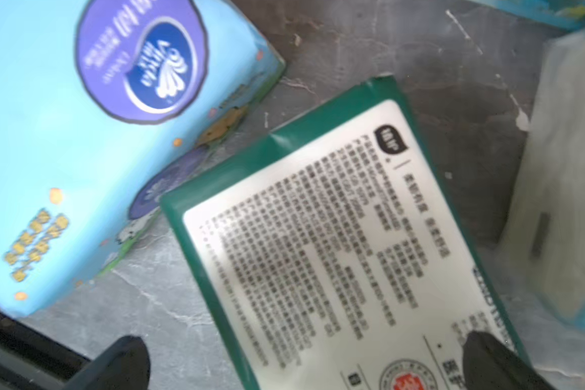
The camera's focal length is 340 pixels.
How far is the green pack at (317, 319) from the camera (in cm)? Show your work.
Actual size ≈ 8.0 cm
Opposite edges: (232, 359), (470, 248)
Size in pixels = √((470 − 232)² + (359 − 248)²) = 263 px
Depth = focal length × actual size / size in pixels = 340 × 8.0 / 263 = 10.3 cm
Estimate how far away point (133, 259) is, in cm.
18.4
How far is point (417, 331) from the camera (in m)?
0.101
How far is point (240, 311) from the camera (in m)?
0.107
